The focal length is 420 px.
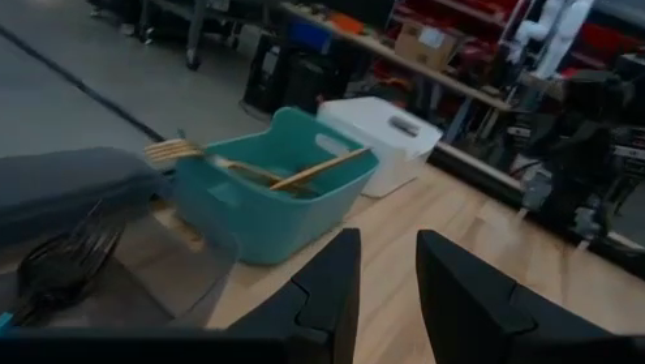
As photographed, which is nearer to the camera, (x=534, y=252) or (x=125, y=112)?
(x=534, y=252)

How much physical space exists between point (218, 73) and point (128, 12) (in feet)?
3.313

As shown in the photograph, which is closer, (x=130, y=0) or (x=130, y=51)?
(x=130, y=51)

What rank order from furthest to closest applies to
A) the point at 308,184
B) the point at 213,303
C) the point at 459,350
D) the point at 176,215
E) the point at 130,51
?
the point at 130,51 > the point at 308,184 > the point at 176,215 > the point at 213,303 > the point at 459,350

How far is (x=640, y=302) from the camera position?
55.8cm

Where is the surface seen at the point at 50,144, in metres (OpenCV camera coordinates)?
(-1.191, -0.166, 1.938)

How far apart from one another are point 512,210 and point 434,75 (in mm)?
2083

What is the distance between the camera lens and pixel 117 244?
32.2 centimetres

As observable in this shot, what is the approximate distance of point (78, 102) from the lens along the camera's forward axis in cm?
237.5

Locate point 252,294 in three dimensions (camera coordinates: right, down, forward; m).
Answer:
(-0.055, 0.089, 0.341)

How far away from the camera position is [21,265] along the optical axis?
277 mm

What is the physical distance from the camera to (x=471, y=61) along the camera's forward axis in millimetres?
2680

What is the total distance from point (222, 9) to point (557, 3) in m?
2.705

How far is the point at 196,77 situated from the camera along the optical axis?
3.394 meters

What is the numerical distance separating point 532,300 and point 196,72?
369.1 cm

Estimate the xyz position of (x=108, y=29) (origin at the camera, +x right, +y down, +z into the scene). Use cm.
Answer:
(-179.7, -128.9, 368.4)

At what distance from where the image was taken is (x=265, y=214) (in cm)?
33.2

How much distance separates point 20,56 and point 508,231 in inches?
117.54

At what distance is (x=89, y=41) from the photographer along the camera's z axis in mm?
3268

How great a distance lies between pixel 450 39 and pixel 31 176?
2648 mm

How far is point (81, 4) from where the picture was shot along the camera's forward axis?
405.7 cm

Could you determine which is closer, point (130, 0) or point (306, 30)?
point (306, 30)

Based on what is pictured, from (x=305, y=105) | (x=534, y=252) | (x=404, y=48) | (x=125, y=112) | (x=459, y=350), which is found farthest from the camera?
(x=305, y=105)
